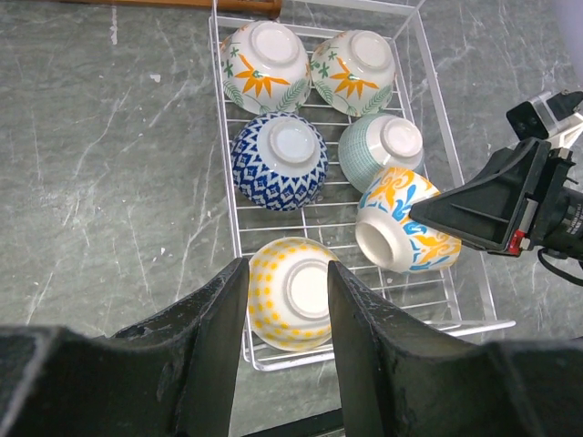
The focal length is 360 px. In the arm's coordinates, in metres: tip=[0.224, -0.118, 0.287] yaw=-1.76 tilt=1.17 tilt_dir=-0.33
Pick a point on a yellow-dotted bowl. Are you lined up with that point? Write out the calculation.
Yellow-dotted bowl: at (288, 278)
Where the gripper would land if it went straight down: (223, 300)
Error right in the picture ≈ 0.050 m
Error up in the picture ≈ 0.017 m
Picture right, in the arm's axes = (cos(yaw), sin(yaw)) = (cos(-1.76), sin(-1.76)) = (-0.188, -0.982)
Picture up, in the arm's axes = (-sin(yaw), cos(yaw)) = (0.982, -0.188)
Move = error right × picture right + error up × picture up = 0.050 × (-0.188, -0.982) + 0.017 × (0.982, -0.188) = (0.007, -0.052) m
Goal = tip + move = (0.224, -0.118) + (0.007, -0.052) = (0.231, -0.170) m
Distance to move = √(0.007² + (-0.052)²) = 0.052 m
Lined up (within 0.02 m)? 0.052 ≥ 0.02, so no
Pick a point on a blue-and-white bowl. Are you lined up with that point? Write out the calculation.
Blue-and-white bowl: at (278, 152)
Where the gripper would land if it went straight down: (223, 300)
Error right in the picture ≈ 0.036 m
Error up in the picture ≈ 0.139 m
Picture right, in the arm's axes = (cos(yaw), sin(yaw)) = (cos(-1.76), sin(-1.76)) = (-0.188, -0.982)
Picture up, in the arm's axes = (-sin(yaw), cos(yaw)) = (0.982, -0.188)
Move = error right × picture right + error up × picture up = 0.036 × (-0.188, -0.982) + 0.139 × (0.982, -0.188) = (0.130, -0.061) m
Goal = tip + move = (0.224, -0.118) + (0.130, -0.061) = (0.354, -0.179) m
Distance to move = √(0.130² + (-0.061)²) = 0.144 m
Lined up (within 0.02 m)? 0.144 ≥ 0.02, so no
